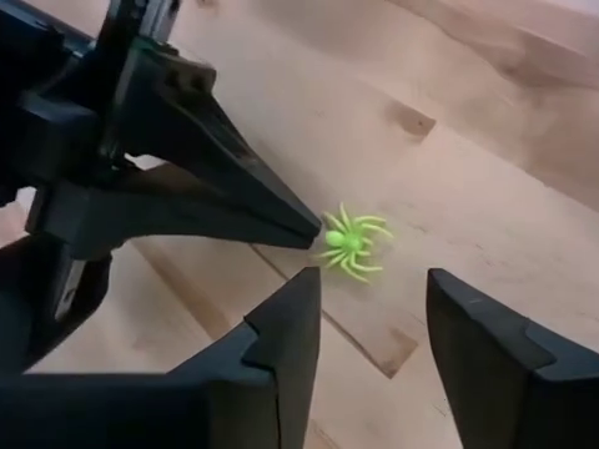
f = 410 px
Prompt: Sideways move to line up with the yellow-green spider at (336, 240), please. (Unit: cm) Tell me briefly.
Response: 1.3 cm to the left, approximately.

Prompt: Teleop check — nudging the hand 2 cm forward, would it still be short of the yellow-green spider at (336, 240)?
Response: yes

